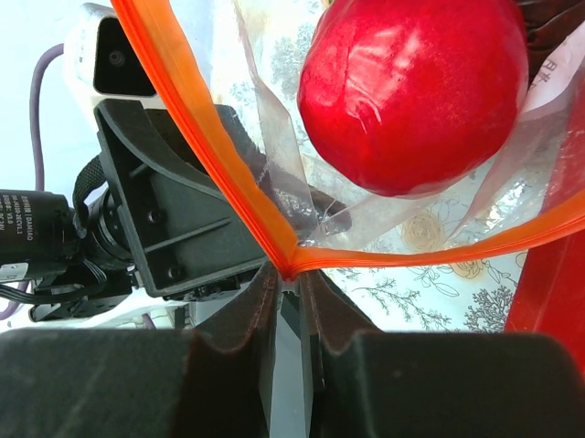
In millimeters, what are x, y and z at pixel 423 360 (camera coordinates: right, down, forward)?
(12, 12, 32)

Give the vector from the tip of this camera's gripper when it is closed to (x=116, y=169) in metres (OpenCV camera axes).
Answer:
(-0.084, -0.045, 0.023)

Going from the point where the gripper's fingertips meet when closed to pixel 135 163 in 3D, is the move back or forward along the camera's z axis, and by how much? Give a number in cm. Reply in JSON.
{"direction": "forward", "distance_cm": 3.0}

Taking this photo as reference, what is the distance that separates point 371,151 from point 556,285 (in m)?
0.101

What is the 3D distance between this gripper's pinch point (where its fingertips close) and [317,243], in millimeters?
16

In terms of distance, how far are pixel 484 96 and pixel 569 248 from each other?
0.076 meters

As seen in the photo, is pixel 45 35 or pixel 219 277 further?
pixel 45 35

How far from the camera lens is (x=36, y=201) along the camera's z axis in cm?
21.0

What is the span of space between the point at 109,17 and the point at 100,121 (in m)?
0.058

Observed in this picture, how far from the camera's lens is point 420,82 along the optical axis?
4.37 inches

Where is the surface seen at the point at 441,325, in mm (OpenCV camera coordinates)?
(119, 82, 286)

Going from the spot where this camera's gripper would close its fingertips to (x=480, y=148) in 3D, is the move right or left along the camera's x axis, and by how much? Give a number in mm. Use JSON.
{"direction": "right", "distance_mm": 65}

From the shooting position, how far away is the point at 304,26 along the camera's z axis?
0.373m

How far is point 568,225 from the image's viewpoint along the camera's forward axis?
130mm

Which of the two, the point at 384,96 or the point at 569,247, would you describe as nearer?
the point at 384,96

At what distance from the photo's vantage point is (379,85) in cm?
11.5

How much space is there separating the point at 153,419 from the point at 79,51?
21.4 cm

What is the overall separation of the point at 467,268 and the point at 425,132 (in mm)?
178

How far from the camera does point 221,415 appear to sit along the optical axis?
1.98 inches

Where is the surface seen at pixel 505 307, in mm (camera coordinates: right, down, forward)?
(144, 57, 240)

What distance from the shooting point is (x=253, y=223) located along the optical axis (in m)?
0.137

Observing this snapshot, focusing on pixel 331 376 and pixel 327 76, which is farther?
pixel 327 76

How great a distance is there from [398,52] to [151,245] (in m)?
0.137

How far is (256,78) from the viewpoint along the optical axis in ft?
1.540

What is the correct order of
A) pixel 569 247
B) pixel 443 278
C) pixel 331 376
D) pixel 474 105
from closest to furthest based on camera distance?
pixel 331 376 → pixel 474 105 → pixel 569 247 → pixel 443 278

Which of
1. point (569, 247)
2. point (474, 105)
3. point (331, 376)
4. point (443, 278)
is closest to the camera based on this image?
point (331, 376)

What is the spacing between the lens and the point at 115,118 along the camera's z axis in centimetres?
16.8
